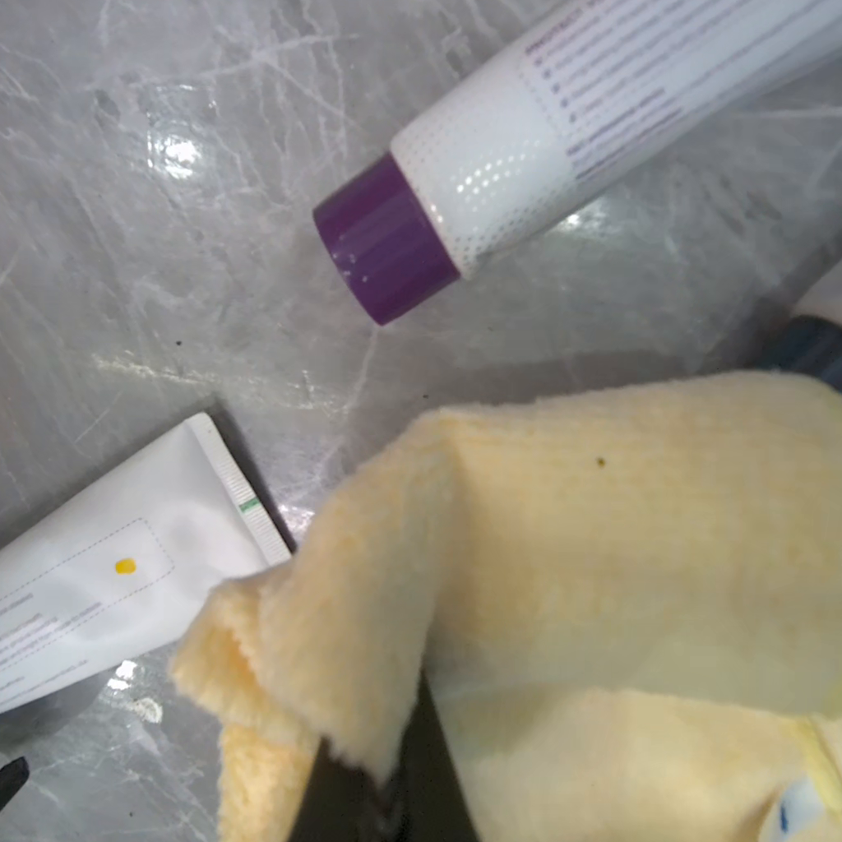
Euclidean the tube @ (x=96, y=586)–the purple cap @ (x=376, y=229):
11.7 centimeters
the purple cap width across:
1.9 centimeters
